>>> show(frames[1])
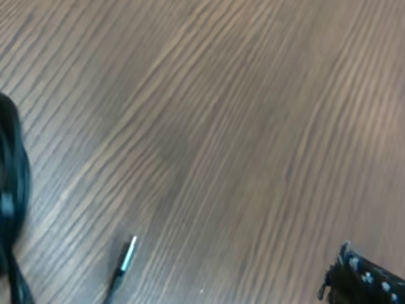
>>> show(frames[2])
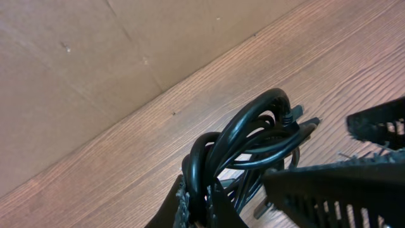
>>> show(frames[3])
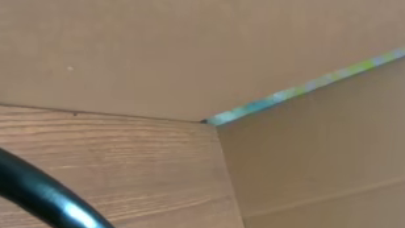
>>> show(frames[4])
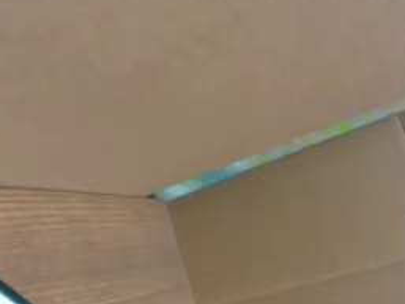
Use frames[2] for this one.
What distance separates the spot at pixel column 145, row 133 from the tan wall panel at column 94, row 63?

about 191 millimetres

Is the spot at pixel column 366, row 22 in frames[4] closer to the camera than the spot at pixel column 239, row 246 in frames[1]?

no

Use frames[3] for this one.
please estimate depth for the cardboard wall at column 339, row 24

about 578 millimetres

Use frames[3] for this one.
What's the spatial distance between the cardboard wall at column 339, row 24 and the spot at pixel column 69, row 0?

about 367 millimetres

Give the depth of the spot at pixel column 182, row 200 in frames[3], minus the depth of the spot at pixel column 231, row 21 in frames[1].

325 millimetres

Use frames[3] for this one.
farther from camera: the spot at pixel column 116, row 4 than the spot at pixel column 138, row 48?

no

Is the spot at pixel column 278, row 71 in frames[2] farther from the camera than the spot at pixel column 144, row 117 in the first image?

yes

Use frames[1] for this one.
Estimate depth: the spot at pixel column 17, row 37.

about 353 millimetres

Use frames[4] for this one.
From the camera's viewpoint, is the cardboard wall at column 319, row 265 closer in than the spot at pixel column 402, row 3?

no

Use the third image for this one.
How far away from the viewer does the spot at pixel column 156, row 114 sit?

about 770 millimetres

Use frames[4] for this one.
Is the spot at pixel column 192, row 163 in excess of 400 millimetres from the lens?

yes

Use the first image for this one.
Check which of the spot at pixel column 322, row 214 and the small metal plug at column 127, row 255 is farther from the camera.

the spot at pixel column 322, row 214

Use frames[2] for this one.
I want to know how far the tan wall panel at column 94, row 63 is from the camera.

about 387 millimetres

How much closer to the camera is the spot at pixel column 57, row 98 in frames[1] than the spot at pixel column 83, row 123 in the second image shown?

116 millimetres

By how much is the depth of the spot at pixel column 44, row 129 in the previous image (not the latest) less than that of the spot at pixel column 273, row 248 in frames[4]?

341 millimetres

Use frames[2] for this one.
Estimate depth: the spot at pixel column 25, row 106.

about 371 millimetres

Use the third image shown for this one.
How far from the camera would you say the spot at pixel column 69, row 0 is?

about 360 millimetres

